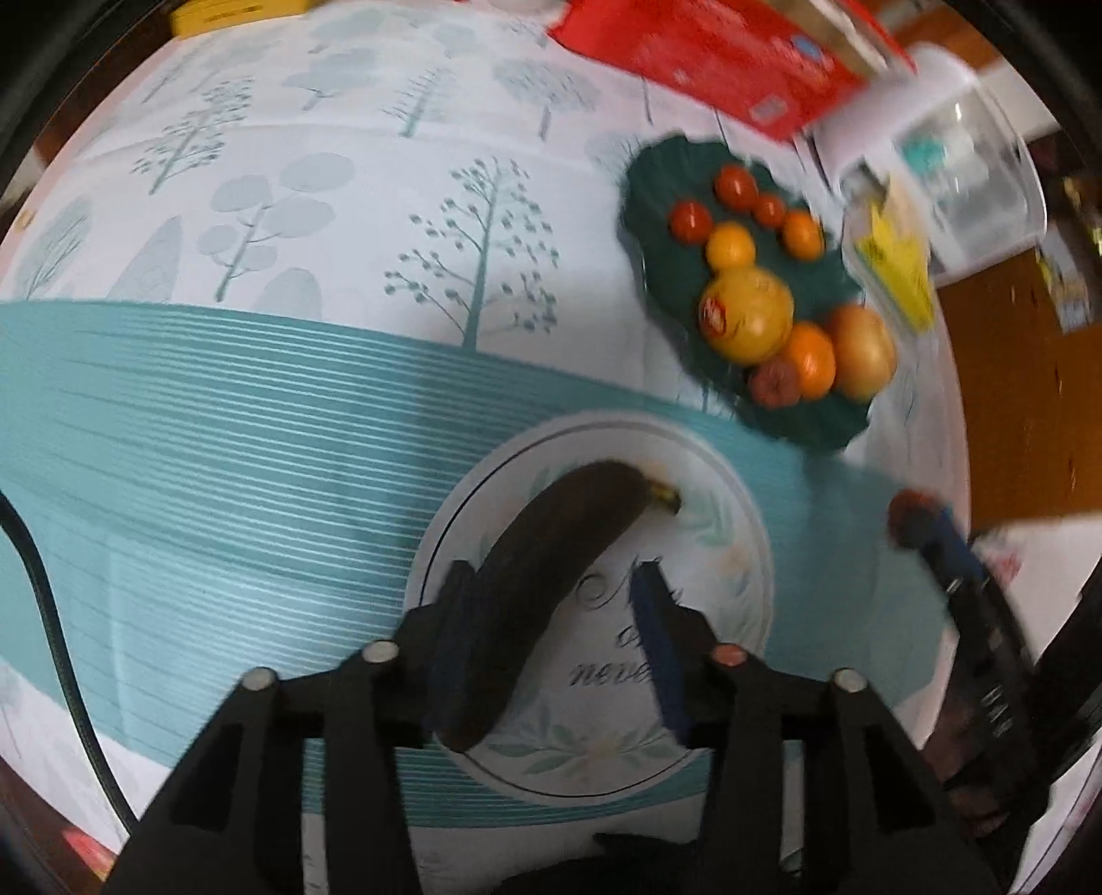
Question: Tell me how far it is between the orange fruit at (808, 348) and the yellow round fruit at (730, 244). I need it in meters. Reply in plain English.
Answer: That's roughly 0.076 metres.

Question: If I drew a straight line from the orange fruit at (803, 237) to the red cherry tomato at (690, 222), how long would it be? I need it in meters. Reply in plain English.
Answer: Around 0.118 metres.

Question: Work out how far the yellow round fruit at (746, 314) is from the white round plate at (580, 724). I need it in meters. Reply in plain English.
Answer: Around 0.212 metres, point to point.

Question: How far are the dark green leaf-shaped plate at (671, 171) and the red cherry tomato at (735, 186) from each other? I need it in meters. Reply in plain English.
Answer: Roughly 0.052 metres in a straight line.

